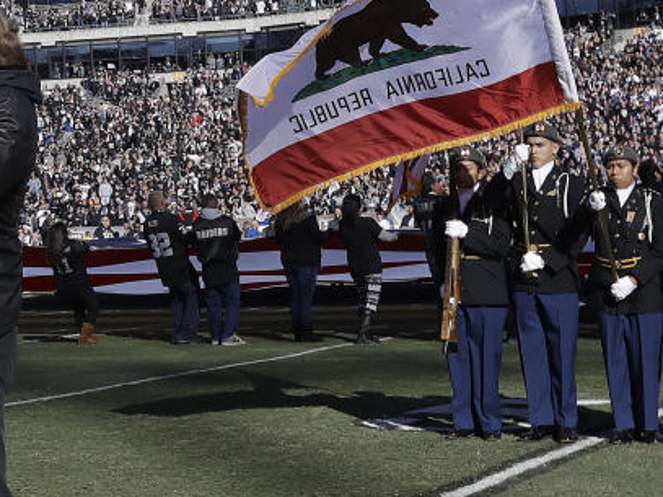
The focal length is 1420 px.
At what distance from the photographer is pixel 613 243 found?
9564 millimetres

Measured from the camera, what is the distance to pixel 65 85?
64541mm

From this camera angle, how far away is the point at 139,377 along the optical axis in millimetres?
14135

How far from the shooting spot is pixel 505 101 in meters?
9.18

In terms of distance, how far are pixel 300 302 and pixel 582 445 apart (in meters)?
8.96

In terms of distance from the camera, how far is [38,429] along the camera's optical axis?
10.6m

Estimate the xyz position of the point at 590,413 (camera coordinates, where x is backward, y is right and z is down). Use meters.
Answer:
(-10.73, 1.91, 1.22)

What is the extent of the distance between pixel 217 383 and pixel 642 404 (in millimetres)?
4993

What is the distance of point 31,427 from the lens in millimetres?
10688

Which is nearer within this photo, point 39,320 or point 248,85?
point 248,85

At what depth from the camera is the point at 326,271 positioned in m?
23.5

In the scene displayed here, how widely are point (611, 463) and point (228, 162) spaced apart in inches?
1540

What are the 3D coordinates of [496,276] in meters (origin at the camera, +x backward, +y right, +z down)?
(-9.82, 1.12, 0.19)

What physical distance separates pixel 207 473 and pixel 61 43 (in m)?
60.7

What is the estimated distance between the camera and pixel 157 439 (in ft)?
32.5

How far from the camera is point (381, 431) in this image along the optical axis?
32.8 feet

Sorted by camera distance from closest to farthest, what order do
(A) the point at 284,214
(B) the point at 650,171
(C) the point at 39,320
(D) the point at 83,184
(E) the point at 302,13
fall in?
(B) the point at 650,171 < (A) the point at 284,214 < (C) the point at 39,320 < (D) the point at 83,184 < (E) the point at 302,13

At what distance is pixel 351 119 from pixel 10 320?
531 cm

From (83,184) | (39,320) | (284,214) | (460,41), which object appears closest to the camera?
(460,41)

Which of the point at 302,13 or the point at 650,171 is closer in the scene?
the point at 650,171

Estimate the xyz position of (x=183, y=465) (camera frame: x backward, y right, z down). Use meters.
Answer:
(-8.77, -0.92, 1.35)

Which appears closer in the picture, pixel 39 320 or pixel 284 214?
pixel 284 214

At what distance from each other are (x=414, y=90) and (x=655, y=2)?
4966cm
